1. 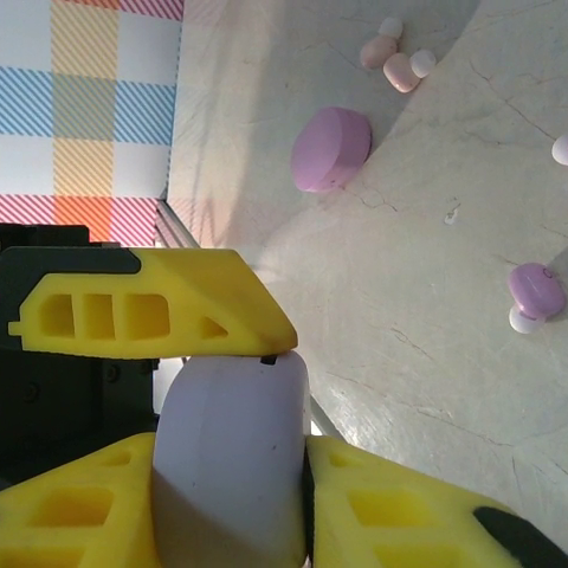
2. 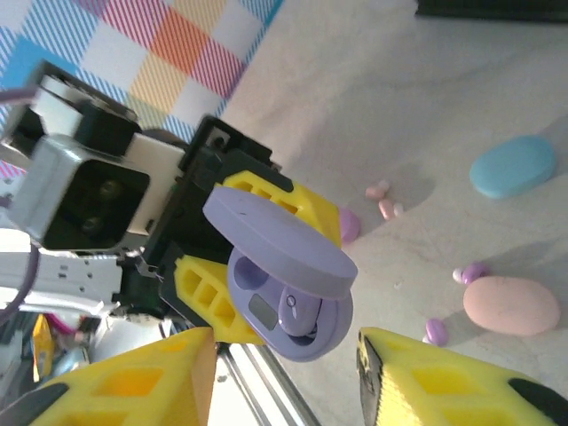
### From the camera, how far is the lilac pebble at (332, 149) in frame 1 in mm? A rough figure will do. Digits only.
268

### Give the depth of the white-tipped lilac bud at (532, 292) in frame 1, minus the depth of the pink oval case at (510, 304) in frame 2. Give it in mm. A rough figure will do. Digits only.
-78

